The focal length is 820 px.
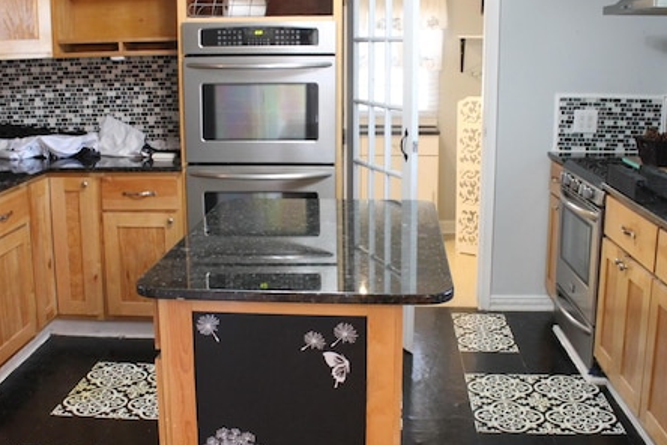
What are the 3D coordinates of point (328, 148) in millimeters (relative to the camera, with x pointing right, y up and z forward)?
(-25, 350, 3842)

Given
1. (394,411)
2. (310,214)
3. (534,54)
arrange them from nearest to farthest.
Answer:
(394,411) < (310,214) < (534,54)

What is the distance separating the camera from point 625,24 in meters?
4.21

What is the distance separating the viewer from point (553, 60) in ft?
13.9

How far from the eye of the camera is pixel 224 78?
3808mm

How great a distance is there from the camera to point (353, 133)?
161 inches

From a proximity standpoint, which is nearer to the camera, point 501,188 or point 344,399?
point 344,399

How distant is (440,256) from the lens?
7.20 ft

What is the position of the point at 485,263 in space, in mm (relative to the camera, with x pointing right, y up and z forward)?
(822, -223, 4441)

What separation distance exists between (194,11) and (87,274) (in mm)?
1390

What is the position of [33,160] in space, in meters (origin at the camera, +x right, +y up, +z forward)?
(-1.50, 0.31, 4.05)

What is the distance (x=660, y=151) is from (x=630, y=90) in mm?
841

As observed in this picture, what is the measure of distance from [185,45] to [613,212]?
6.66 ft

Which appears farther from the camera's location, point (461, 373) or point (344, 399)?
point (461, 373)

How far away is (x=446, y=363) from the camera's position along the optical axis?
375 centimetres

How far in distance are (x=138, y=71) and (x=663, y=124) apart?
2768 mm

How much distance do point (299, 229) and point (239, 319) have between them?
0.56m

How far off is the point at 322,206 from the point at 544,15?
2.06 m

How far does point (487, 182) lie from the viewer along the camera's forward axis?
437cm

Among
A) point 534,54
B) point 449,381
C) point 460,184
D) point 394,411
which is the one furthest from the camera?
point 460,184

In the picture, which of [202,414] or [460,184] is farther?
[460,184]

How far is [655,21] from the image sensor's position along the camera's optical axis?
4193mm

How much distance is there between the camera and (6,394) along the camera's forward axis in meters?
3.38
